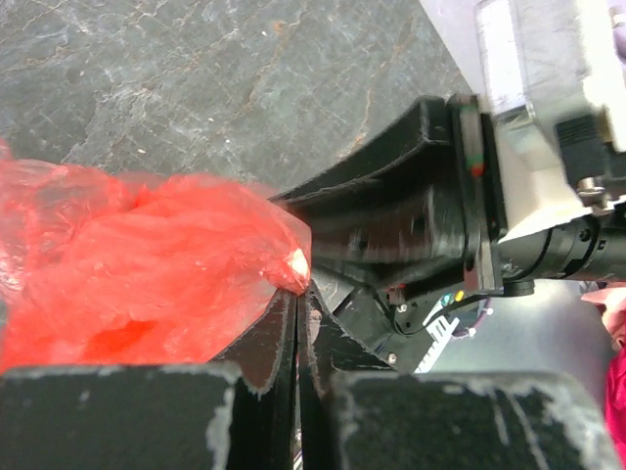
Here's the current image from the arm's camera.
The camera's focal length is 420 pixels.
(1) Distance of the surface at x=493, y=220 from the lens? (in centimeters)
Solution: 15.0 cm.
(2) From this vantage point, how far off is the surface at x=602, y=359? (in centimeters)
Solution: 68.2 cm.
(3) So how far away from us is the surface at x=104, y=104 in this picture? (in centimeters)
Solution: 33.5 cm.
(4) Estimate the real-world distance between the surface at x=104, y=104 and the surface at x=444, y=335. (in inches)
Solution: 16.7 in.
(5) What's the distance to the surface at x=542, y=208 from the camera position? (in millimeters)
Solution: 135 mm.
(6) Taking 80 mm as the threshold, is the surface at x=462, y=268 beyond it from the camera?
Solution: Yes.
